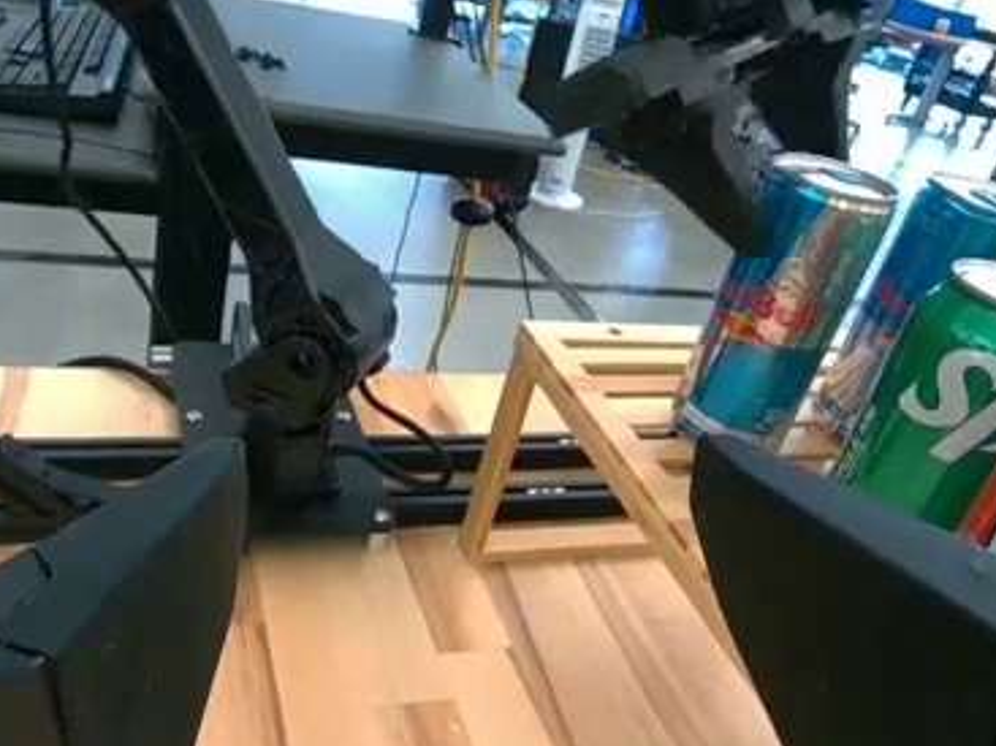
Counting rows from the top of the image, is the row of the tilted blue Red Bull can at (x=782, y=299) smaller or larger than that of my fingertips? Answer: Smaller
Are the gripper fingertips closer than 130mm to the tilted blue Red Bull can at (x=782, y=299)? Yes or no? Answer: No
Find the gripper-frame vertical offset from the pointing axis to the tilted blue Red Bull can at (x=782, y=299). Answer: Down by 66mm
